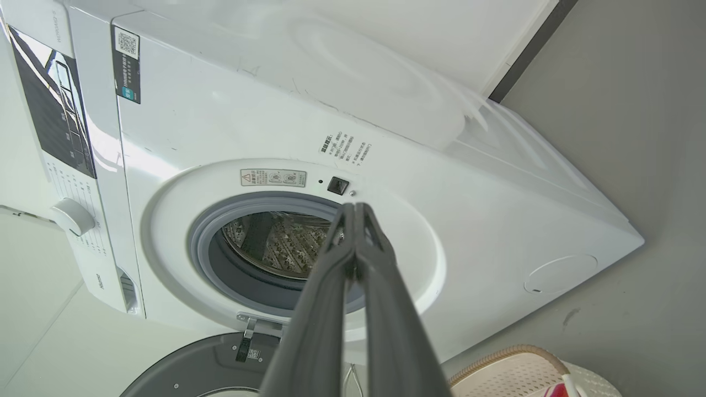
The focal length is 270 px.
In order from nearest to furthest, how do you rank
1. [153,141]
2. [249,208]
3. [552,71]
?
1. [153,141]
2. [249,208]
3. [552,71]

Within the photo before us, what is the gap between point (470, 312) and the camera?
508 millimetres

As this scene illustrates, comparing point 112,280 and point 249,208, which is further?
point 112,280

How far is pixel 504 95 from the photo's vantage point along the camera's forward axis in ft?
2.733

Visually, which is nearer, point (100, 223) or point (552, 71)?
point (100, 223)

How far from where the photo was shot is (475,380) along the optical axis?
18.50 inches

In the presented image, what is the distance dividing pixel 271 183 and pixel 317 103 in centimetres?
13.1

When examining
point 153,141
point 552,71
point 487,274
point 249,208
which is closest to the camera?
point 153,141

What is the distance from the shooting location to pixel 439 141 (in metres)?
0.311

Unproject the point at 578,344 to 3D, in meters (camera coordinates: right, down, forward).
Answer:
(0.393, 0.258, 0.445)

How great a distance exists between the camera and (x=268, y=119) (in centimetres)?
26.5

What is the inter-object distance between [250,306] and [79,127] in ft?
1.340

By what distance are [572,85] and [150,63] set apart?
31.72 inches

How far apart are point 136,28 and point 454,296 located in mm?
543

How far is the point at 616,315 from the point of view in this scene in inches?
16.08

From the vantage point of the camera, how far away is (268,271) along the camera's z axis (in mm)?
620

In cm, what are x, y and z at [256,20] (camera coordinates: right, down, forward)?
(-13.2, -24.4, 37.3)

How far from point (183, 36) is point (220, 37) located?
0.135 ft

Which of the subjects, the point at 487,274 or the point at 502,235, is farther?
the point at 487,274

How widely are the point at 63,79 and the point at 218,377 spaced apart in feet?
1.743

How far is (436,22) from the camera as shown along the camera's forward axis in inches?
28.11

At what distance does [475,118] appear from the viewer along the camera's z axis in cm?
48.3

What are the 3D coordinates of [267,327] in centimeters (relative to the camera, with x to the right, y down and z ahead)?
(-18.2, 28.8, 58.5)
